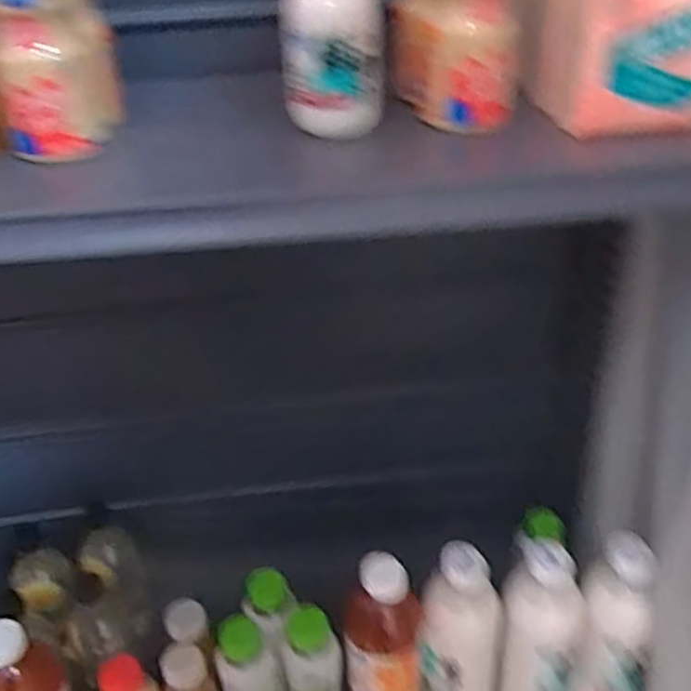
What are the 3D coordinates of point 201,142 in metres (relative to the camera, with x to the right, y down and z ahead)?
(-0.104, -0.146, 0.528)

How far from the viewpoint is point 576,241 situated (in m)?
0.825

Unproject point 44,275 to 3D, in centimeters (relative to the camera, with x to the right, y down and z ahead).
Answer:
(-31.8, -7.4, 78.1)

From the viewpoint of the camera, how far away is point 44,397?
886 mm

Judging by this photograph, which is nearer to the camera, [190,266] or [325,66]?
[325,66]

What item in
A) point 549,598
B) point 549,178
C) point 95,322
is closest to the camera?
point 549,178

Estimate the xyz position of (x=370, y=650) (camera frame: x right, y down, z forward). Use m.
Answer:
(0.026, 0.310, 0.765)

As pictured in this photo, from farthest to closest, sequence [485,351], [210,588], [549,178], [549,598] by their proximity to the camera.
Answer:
[210,588], [485,351], [549,598], [549,178]

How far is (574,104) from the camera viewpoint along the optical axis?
1.650 feet

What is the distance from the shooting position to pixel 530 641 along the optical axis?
2.547 ft

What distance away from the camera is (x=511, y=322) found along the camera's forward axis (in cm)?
89.5

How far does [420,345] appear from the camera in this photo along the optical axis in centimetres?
91.3

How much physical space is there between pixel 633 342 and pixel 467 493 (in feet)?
1.113

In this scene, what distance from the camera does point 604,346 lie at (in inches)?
34.93

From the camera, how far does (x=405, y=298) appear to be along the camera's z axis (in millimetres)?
876

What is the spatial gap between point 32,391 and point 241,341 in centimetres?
25.3

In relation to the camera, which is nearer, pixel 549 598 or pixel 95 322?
pixel 549 598

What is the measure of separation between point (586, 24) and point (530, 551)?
51.0 centimetres

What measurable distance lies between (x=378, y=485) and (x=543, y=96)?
0.661 m

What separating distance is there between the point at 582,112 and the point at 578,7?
0.072 m

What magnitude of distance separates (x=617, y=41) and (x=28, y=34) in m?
0.373

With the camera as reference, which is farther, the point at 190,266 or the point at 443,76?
the point at 190,266

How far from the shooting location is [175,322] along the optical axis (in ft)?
2.775
